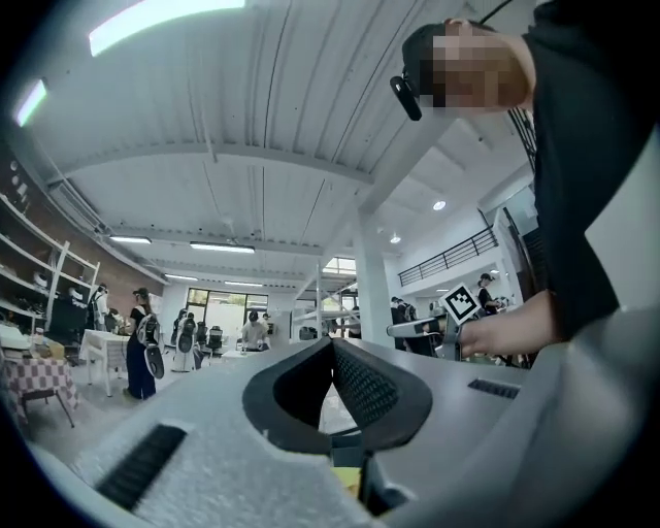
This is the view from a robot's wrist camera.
Prompt: What's the range from the camera to pixel x=371, y=161? Tell me briefly.
Response: 1.58 m or so.

Prompt: At what distance from the camera does pixel x=206, y=153 appear? Tell me briefly.
Response: 1.06 m or so.

Prompt: What is the depth separation between pixel x=405, y=131 and pixel x=297, y=208, the farther of the two? Tell me briefly.
Response: Just about 1.13 m.

Prompt: Find the depth of pixel x=187, y=232. Tell me briefly.
Response: Looks like 2.47 m.

Prompt: Check whether the distance from the camera to pixel x=264, y=300 is below 3 m.
Response: No.

Prompt: How far does pixel x=187, y=232 sit from pixel x=264, y=300? Tell me briefly.
Response: About 3.11 m apart.

Prompt: what's the real distance pixel x=206, y=153 to pixel x=405, y=131
Answer in a sentence.
Response: I'd say 1.90 m.

Prompt: If I'm looking through this camera, how far away is pixel x=258, y=188? Answer in a sentence.
Response: It's roughly 1.83 m from the lens.

